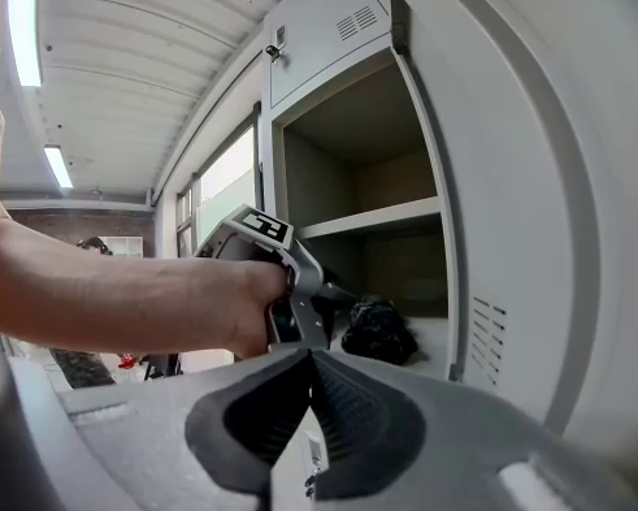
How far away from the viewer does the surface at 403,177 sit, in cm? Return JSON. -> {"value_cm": 57.4}
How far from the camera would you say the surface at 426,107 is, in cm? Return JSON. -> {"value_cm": 17.2}
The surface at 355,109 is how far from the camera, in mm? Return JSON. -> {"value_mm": 320}
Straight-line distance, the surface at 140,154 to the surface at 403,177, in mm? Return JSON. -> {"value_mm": 3503}
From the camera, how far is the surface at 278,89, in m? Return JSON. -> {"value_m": 0.317}
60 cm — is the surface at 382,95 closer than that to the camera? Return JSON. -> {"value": true}
